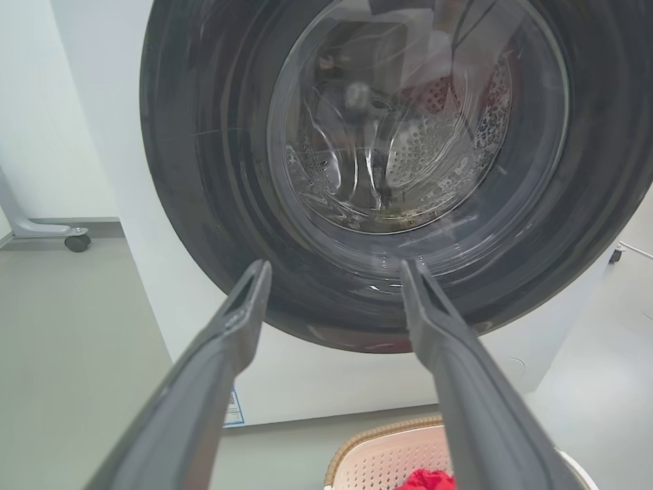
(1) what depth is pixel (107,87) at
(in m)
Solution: 0.283 m.
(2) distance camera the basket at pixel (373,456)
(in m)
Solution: 0.427 m.
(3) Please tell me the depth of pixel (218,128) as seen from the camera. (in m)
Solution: 0.287 m.
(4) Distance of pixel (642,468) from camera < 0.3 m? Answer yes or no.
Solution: No.
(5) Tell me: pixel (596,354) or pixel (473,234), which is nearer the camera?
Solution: Pixel (473,234).
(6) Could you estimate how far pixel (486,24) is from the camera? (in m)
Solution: 0.292 m.
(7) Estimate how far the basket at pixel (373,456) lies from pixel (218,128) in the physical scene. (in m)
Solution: 0.434 m.
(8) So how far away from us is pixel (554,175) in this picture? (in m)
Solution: 0.357 m.
